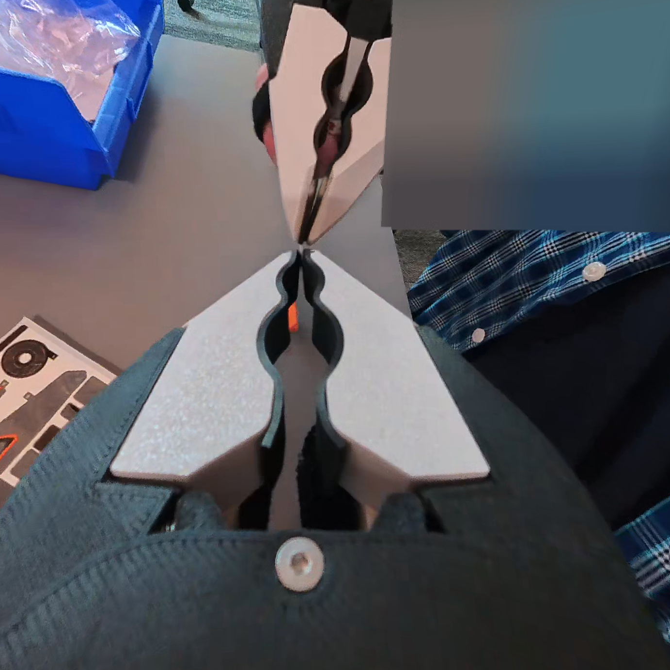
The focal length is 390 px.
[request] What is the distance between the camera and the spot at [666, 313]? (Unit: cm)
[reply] 20.2 cm.
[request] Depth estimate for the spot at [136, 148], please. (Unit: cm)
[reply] 30.9 cm.
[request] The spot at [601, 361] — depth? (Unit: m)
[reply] 0.222 m.
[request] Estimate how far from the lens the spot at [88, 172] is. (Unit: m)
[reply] 0.256 m.
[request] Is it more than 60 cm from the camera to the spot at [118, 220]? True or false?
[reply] False.
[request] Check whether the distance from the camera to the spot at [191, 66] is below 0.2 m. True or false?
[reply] False.
